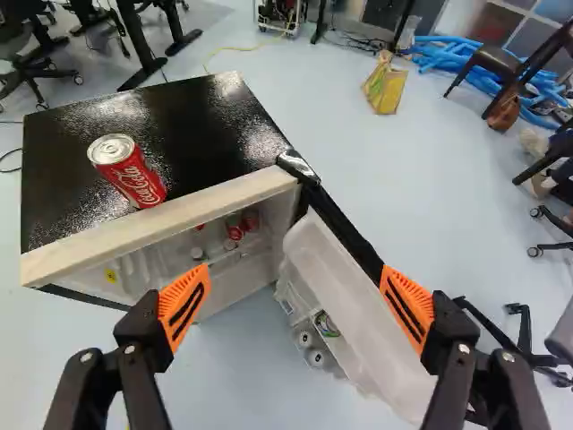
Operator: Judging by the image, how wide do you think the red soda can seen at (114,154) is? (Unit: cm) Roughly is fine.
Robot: 5 centimeters.
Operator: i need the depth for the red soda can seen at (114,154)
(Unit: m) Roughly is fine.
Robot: 0.27 meters.
